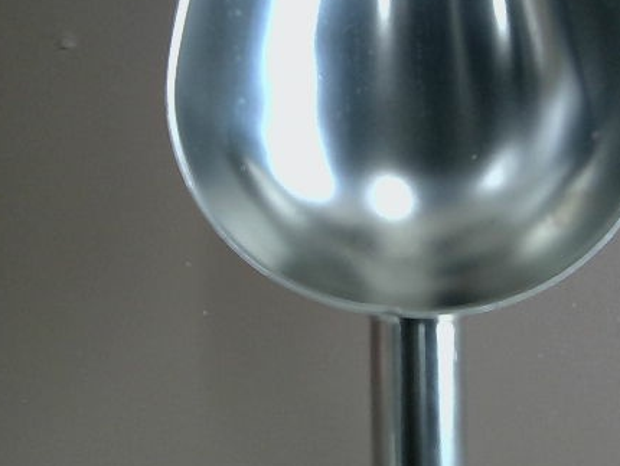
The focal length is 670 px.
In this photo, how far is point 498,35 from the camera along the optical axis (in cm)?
13.5

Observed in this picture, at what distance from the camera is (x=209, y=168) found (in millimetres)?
131

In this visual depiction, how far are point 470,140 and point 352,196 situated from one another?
27 mm

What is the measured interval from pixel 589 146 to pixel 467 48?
3.3 centimetres

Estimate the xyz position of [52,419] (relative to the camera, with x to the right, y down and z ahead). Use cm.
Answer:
(-10.6, 7.7, 28.5)

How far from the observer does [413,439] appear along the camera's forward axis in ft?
0.349

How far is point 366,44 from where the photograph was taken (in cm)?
13.5

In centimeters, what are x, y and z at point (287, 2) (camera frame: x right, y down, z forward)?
(-0.4, -4.7, 13.4)

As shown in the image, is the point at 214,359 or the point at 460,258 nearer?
the point at 460,258

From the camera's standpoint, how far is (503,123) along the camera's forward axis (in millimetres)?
135

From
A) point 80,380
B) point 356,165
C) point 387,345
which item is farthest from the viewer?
point 80,380

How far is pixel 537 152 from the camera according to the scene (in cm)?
13.5

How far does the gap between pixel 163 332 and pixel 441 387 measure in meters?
0.189

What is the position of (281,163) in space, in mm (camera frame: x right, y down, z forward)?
(-6, -14, 133)

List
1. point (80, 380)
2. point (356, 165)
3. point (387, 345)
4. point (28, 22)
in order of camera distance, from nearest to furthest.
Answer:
point (387, 345) → point (356, 165) → point (28, 22) → point (80, 380)

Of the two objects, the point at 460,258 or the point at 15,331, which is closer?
the point at 460,258

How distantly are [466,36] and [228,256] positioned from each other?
160 mm

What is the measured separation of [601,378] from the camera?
275mm

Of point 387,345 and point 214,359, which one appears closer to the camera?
point 387,345

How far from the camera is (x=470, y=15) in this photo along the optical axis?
0.443 ft

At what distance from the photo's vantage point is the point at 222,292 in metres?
0.274

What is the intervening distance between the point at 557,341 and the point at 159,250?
16.8cm

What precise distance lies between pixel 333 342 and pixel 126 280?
0.288 feet
